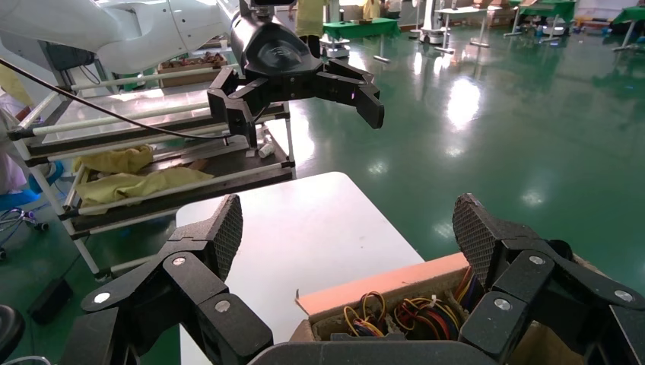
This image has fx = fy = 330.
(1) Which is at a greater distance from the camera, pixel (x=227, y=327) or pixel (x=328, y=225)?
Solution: Looks like pixel (x=328, y=225).
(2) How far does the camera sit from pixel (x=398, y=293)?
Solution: Around 343 mm.
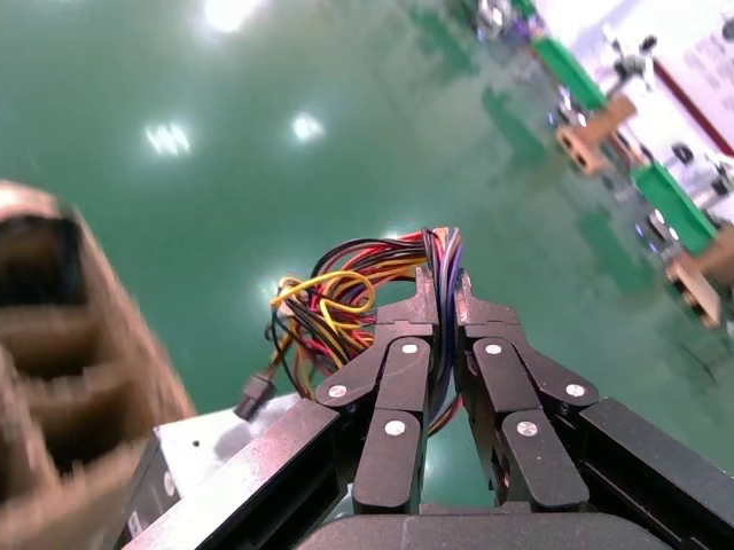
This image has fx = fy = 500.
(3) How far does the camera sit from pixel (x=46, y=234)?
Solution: Around 477 mm.
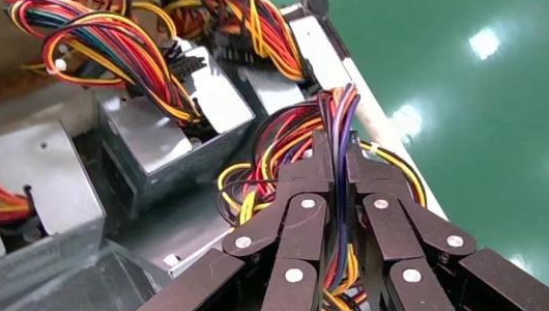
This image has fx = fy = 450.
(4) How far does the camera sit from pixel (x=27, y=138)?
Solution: Around 248 mm.
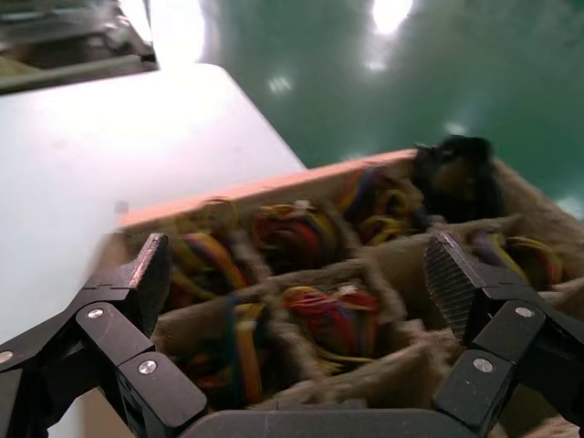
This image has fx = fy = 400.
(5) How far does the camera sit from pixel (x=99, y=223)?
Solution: Around 509 mm.
